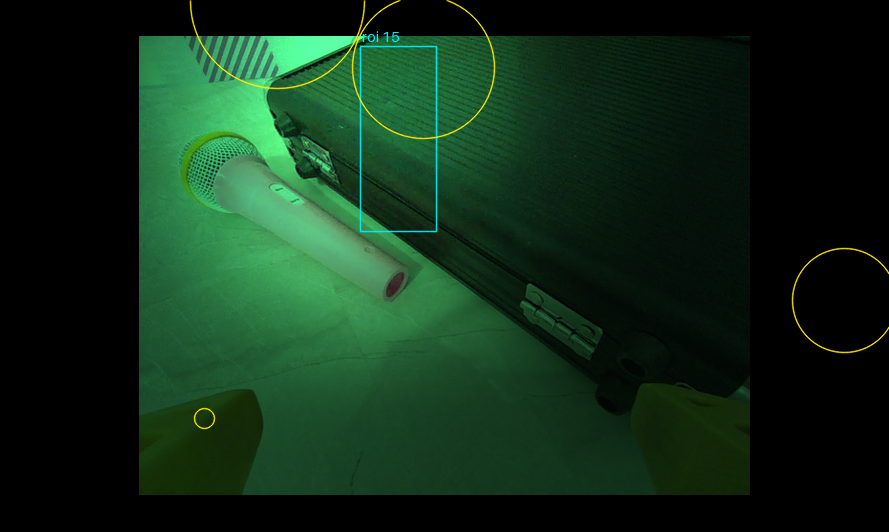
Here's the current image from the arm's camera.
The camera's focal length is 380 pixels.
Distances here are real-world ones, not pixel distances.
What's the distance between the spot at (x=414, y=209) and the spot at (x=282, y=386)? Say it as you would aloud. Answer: One hundred four millimetres
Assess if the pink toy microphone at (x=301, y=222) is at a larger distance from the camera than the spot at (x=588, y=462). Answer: Yes
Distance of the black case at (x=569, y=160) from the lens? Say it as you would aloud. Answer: One hundred forty-nine millimetres
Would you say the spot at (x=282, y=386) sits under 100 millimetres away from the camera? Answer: No
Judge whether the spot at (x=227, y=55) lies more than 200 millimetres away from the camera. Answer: Yes
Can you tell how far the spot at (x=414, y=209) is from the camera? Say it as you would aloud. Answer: One hundred seventy-six millimetres
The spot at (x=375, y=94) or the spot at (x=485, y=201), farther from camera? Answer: The spot at (x=375, y=94)
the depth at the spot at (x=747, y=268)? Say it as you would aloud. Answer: One hundred ten millimetres
